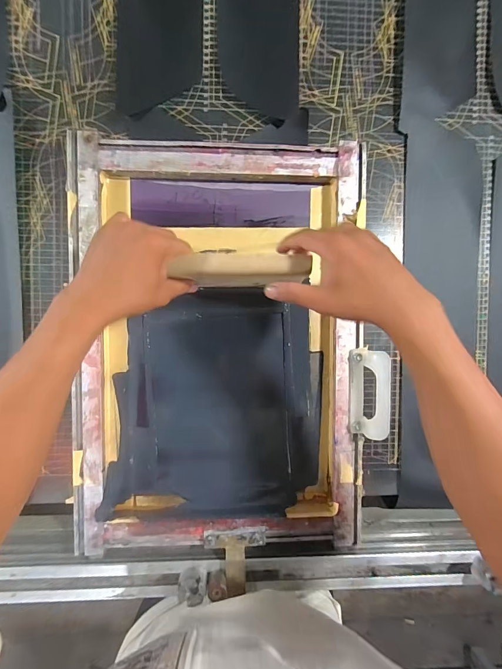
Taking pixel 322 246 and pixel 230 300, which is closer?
pixel 322 246

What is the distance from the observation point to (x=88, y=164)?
434 millimetres

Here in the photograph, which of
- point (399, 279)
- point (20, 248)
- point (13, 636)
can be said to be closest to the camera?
point (399, 279)

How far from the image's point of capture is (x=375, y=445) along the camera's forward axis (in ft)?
1.652

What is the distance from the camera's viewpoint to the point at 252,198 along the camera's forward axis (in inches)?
18.48

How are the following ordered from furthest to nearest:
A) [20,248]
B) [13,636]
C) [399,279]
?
[13,636] > [20,248] > [399,279]

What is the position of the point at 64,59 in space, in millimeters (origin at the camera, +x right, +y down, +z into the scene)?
(-255, -378, 452)

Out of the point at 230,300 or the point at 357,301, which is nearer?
the point at 357,301

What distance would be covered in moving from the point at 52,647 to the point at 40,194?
161.1 centimetres

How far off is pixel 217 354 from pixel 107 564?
328mm

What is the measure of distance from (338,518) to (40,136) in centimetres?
67.9

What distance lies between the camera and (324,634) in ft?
1.103

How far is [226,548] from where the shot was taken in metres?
0.459

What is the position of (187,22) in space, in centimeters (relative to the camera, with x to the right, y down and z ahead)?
(-8.8, -43.3, 45.7)

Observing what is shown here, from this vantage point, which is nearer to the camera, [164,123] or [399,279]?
[399,279]

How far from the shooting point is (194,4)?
457 mm

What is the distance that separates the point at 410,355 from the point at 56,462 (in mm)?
492

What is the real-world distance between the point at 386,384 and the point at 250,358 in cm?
18.9

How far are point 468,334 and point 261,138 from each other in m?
0.425

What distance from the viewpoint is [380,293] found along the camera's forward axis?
28.2cm

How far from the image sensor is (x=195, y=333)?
0.480 metres

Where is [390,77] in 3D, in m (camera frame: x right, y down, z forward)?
(0.201, -0.371, 0.475)

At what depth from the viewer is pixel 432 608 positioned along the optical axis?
1.354 meters
